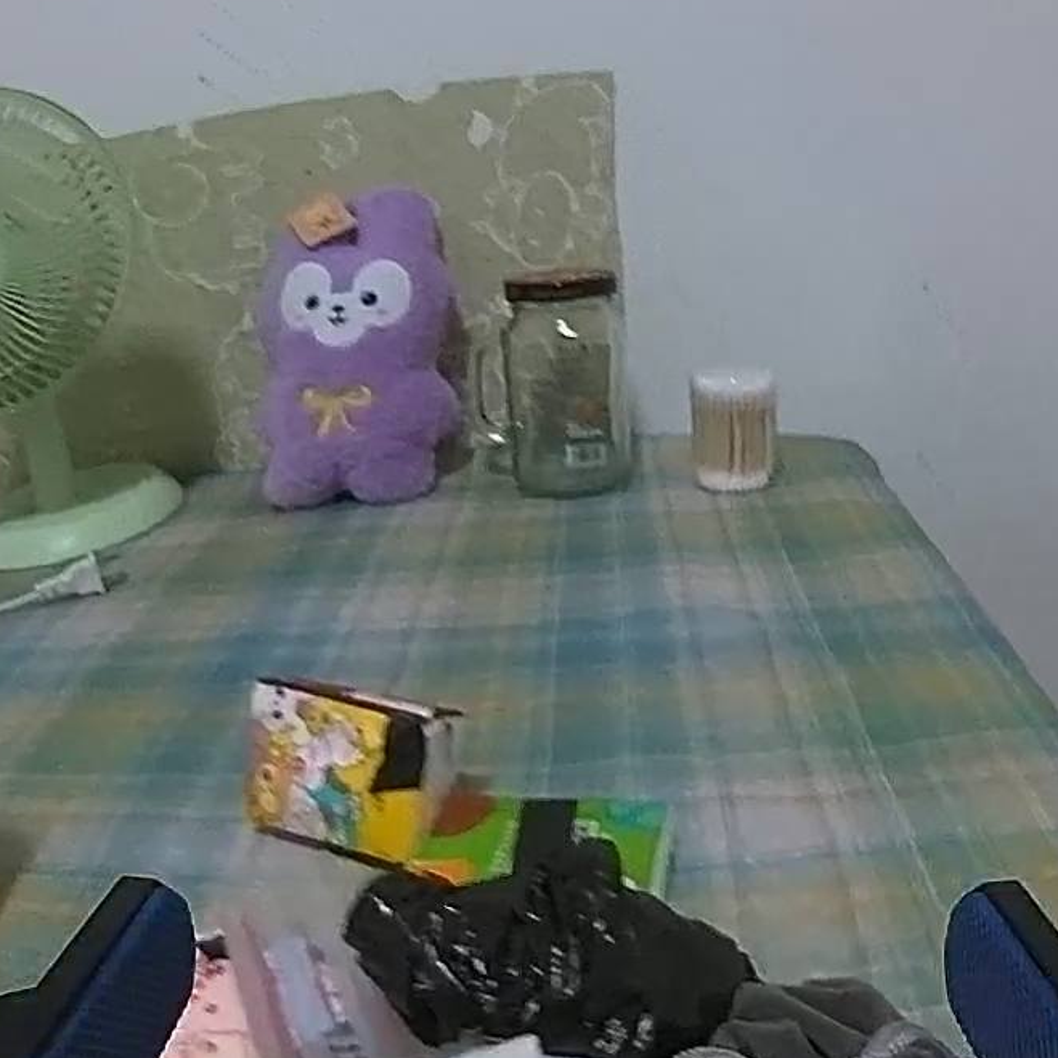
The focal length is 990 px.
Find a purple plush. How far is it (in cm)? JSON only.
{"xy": [354, 373], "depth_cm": 62.2}
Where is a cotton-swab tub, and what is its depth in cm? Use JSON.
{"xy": [734, 432], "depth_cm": 61.2}
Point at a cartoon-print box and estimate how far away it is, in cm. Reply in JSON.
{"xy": [354, 766], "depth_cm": 31.3}
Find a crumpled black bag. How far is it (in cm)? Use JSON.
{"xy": [554, 951], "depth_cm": 22.2}
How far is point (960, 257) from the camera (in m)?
0.669
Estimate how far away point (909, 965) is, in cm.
25.9
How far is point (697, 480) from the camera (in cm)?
64.9
